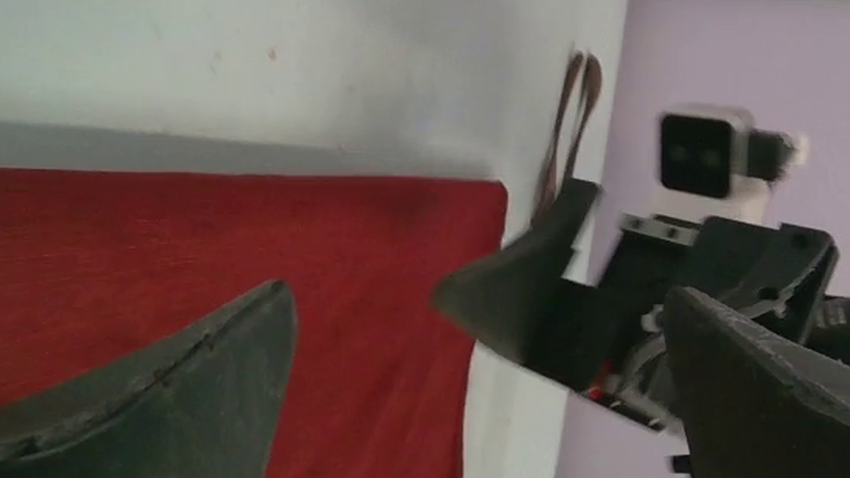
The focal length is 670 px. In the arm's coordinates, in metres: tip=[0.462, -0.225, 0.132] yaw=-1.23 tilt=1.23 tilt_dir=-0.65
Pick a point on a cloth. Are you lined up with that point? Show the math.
Cloth: at (8, 273)
Where the gripper would land, going straight down: (101, 230)
Gap right in the picture ≈ -0.027 m
Gap up in the picture ≈ -0.002 m
Picture right, in the arm's axes = (cos(yaw), sin(yaw)) = (cos(-1.23), sin(-1.23)) = (0.334, -0.942)
Picture up, in the arm's axes = (-sin(yaw), cos(yaw)) = (0.942, 0.334)
Move = gap right × picture right + gap up × picture up = -0.027 × (0.334, -0.942) + (-0.002) × (0.942, 0.334) = (-0.011, 0.025) m
New position = tip + move = (0.462, -0.225) + (-0.011, 0.025) = (0.451, -0.200) m
Length of the move = √((-0.011)² + 0.025²) = 0.027 m
Lined up (within 0.02 m)? 0.027 ≥ 0.02, so no
